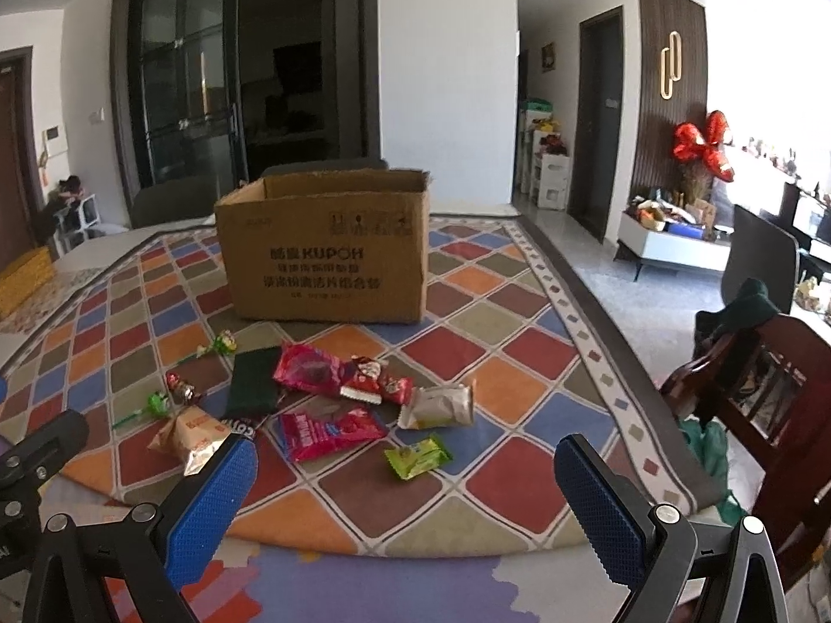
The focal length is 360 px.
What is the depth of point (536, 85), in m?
3.62
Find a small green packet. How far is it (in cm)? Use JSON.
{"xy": [421, 457], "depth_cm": 24.2}
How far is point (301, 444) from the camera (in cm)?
24.9
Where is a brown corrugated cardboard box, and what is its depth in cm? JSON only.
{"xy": [320, 246], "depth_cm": 35.3}
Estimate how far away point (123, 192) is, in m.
1.54
